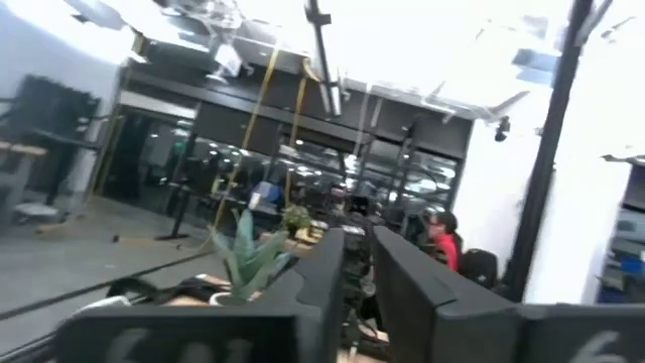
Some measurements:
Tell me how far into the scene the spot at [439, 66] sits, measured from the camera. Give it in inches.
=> Roughly 155.5 inches.
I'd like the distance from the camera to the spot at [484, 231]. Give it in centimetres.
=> Roughly 427.9 centimetres.
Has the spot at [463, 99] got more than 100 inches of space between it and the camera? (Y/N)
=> Y.
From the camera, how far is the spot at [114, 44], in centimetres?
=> Roughly 446.6 centimetres.
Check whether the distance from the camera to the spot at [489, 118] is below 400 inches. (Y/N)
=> Y.
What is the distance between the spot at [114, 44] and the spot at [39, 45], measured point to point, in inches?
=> Roughly 37.2 inches.
